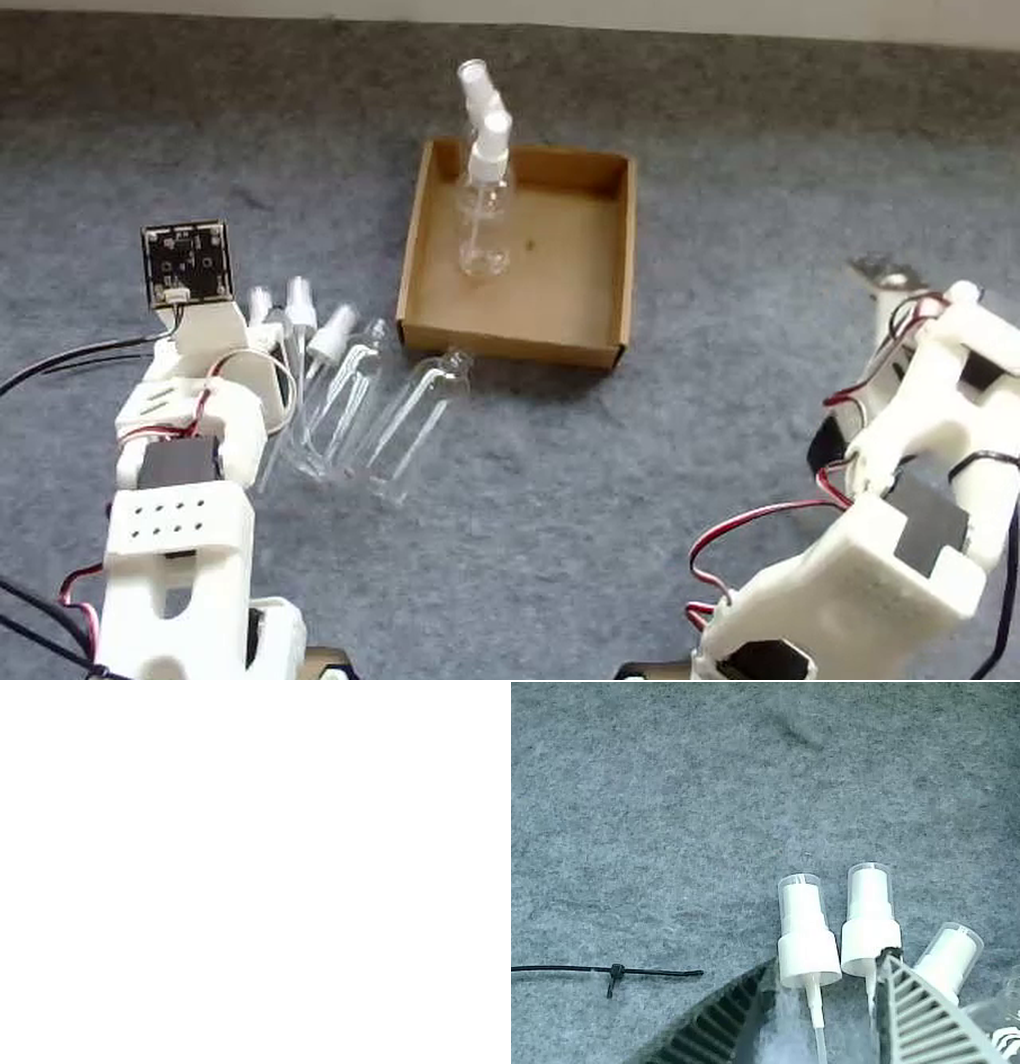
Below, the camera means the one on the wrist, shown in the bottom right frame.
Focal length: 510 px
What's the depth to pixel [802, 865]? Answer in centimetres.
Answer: 21.9 cm
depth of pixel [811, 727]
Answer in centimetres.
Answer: 25.2 cm
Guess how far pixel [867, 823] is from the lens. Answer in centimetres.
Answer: 22.5 cm
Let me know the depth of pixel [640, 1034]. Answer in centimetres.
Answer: 19.4 cm
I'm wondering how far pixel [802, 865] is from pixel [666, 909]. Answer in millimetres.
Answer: 60 mm
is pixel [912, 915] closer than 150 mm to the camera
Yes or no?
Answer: No
